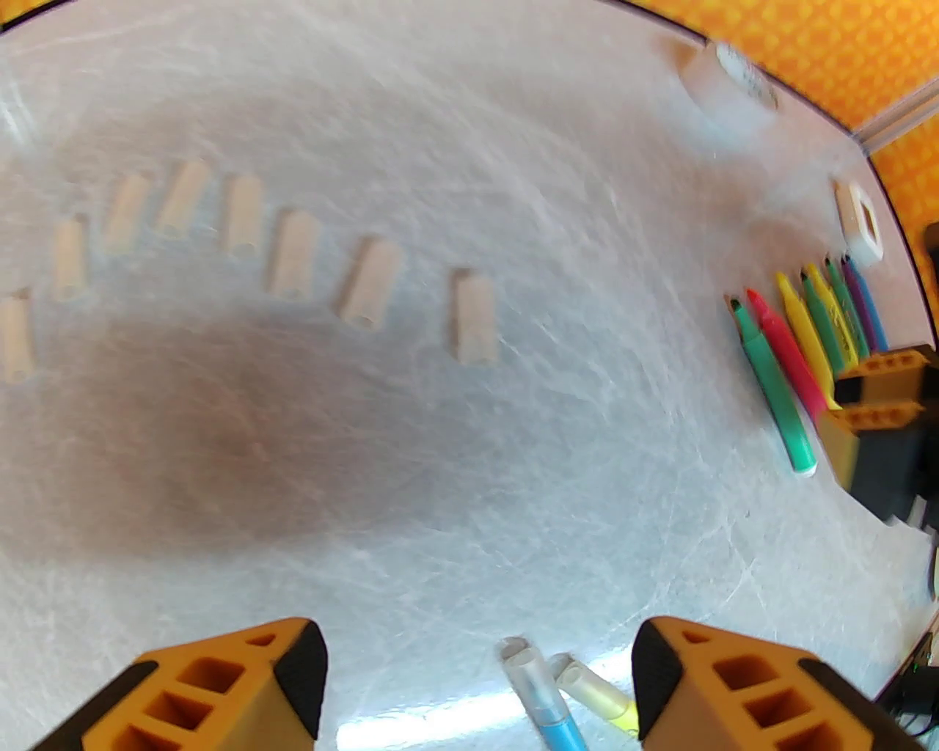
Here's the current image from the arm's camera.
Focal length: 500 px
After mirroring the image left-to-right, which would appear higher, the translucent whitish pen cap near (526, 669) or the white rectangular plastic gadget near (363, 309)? the white rectangular plastic gadget
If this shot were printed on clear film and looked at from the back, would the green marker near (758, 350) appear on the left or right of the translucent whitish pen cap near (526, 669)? left
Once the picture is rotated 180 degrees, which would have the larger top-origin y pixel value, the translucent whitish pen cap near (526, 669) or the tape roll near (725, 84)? the tape roll
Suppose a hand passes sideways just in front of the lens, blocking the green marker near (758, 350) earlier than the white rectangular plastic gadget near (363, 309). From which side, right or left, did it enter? right
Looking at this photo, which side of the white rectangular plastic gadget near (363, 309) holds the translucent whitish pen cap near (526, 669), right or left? right
